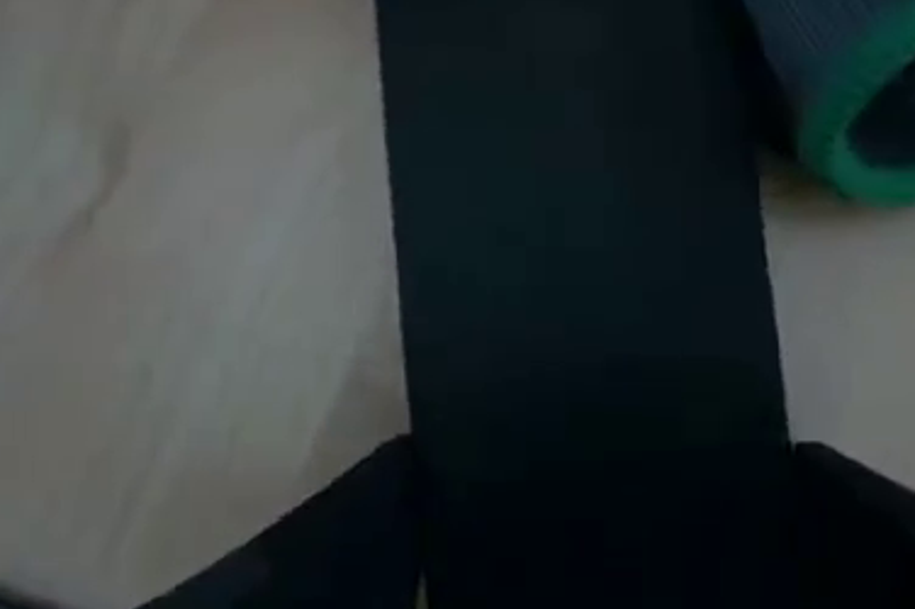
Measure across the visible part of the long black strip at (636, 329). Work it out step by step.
Physical span ≈ 5.0 cm
Edges: (407, 351), (771, 317)
Span in the image = √((771 − 407)² + (351 − 317)²) = 366 px
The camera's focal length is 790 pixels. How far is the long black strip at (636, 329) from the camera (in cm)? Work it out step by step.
Distance from the camera = focal length × physical span / span in the image = 790 × 5.0 / 366 = 10.8 cm
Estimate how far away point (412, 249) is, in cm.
11.1
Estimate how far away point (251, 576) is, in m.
0.067
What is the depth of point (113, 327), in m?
0.118
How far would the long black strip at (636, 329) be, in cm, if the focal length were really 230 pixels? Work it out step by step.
Distance from the camera = focal length × physical span / span in the image = 230 × 5.0 / 366 = 3.1 cm
